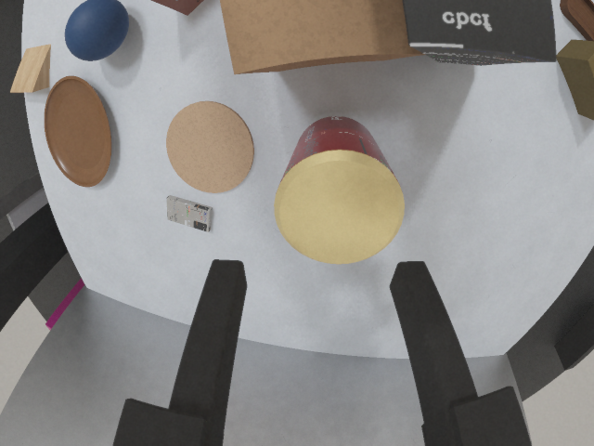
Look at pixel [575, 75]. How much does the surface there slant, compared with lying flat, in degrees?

90

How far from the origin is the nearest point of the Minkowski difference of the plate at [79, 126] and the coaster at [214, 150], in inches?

3

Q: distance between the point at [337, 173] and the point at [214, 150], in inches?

6

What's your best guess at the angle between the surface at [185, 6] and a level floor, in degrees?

76

